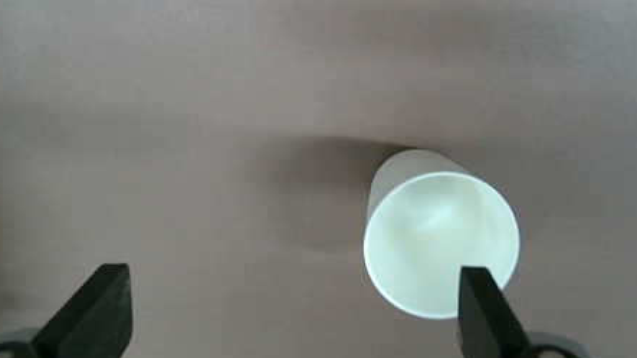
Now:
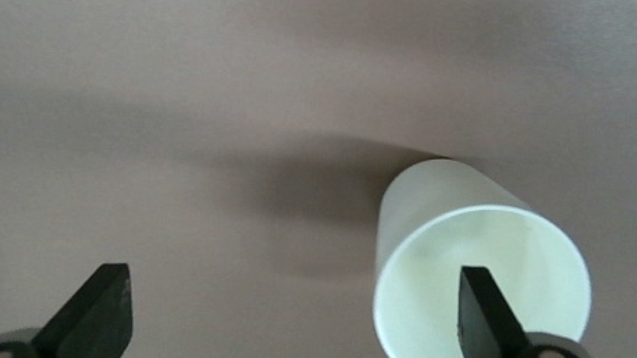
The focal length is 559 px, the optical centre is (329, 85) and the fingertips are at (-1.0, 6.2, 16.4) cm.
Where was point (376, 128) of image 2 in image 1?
[364, 127]
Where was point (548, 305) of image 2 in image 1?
[494, 256]
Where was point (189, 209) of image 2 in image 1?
[218, 199]
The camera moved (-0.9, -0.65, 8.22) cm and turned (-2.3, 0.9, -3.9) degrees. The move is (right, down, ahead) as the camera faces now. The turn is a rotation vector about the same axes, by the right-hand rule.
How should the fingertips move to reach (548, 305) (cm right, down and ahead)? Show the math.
In image 1: (494, 256)
Lens distortion: small
Corrected for the turn = (494, 256) rotated by (2.3, -0.9, 3.9) degrees = (472, 241)
Parallax in x = 472 - 548 = -76 px
Pixels from centre = 472 - 329 = 143 px
Depth = (focal length * move right - pixels from centre * move ahead) / parallax = (559 * (-0.9) - 143 * 8.22) / (-76) = (-503.1 - 1175.46) / (-76) = -1678.56 / (-76) = 22.1 cm
Right of the camera = (x - centre x) * depth / focal length = (548 - 329) * 22.1 / 559 = 8.7 cm
Down from the camera = (y - centre y) * depth / focal length = (305 - 85) * 22.1 / 559 = 8.7 cm
Offset = (right, down, depth) - fingertips = (8.7, 8.7, 22.1) - (-1.0, 6.2, 16.4) = (9.7, 2.5, 5.7) cm
Between the fingers? no
